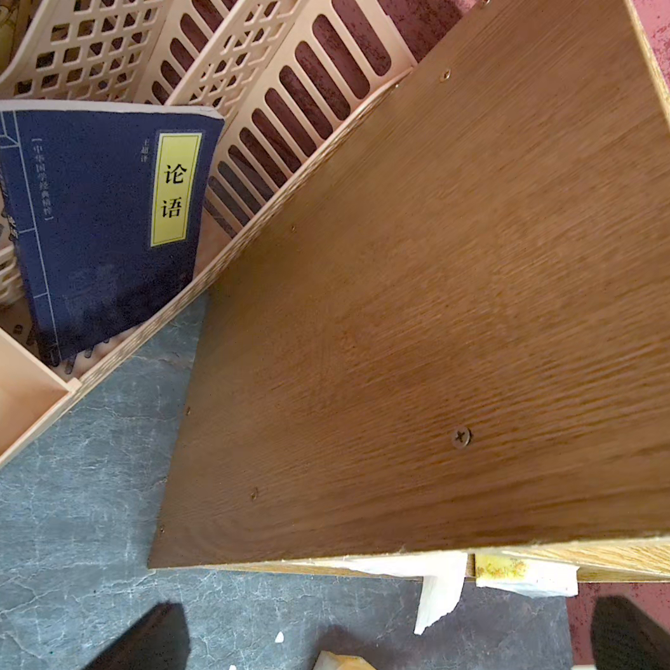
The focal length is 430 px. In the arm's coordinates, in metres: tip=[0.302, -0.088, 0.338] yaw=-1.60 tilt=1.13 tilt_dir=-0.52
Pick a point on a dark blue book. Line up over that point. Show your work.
Dark blue book: pixel (101, 167)
Where the gripper would land: (69, 606)
Offset right in the image ≈ -0.073 m (measured in the arm's xy plane; from this camera angle, the point appears right of the landing spot)
Offset up in the image ≈ 0.230 m
Image right, in the arm's axes = (cos(yaw), sin(yaw)) = (cos(-1.60), sin(-1.60)) = (-0.029, -1.000)
Image up, in the arm's axes = (-sin(yaw), cos(yaw)) = (1.000, -0.029)
Move = offset right * image right + offset up * image up = -0.073 * (-0.029, -1.000) + 0.230 * (1.000, -0.029) = (0.232, 0.066) m
Goal = tip + move = (0.302, -0.088) + (0.232, 0.066) = (0.534, -0.022) m
Length of the move = sqrt(0.232^2 + 0.066^2) = 0.241 m
Lined up to begin with (within 0.02 m)? 0.241 >= 0.02, so no
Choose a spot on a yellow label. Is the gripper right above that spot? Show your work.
Yellow label: pixel (177, 152)
Where the gripper would land: (69, 606)
Offset right in the image ≈ -0.038 m (measured in the arm's xy plane; from this camera angle, the point appears right of the landing spot)
Offset up in the image ≈ 0.265 m
Image right, in the arm's axes = (cos(yaw), sin(yaw)) = (cos(-1.60), sin(-1.60)) = (-0.029, -1.000)
Image up, in the arm's axes = (-sin(yaw), cos(yaw)) = (1.000, -0.029)
Move = offset right * image right + offset up * image up = -0.038 * (-0.029, -1.000) + 0.265 * (1.000, -0.029) = (0.266, 0.030) m
Goal = tip + move = (0.302, -0.088) + (0.266, 0.030) = (0.568, -0.058) m
Length of the move = sqrt(0.266^2 + 0.030^2) = 0.268 m
Lined up (within 0.02 m)? 0.268 >= 0.02, so no
